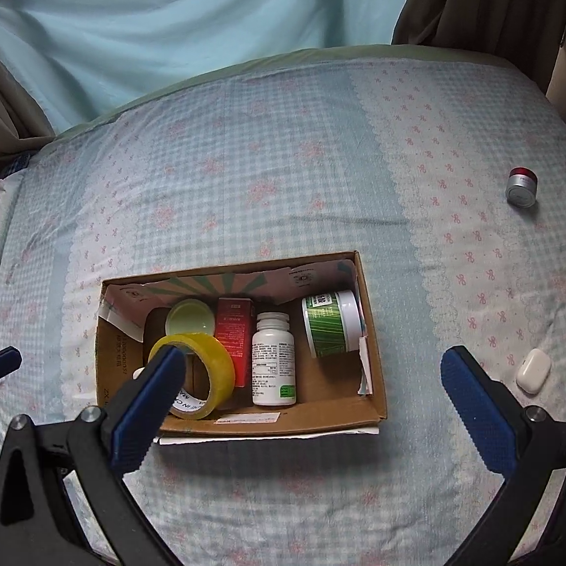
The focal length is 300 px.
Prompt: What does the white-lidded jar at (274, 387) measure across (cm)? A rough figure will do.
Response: 5cm

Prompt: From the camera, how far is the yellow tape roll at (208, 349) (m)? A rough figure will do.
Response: 0.29m

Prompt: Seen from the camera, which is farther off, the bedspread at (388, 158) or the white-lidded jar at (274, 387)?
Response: the bedspread

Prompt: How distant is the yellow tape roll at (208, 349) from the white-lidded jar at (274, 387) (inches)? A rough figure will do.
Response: 3in

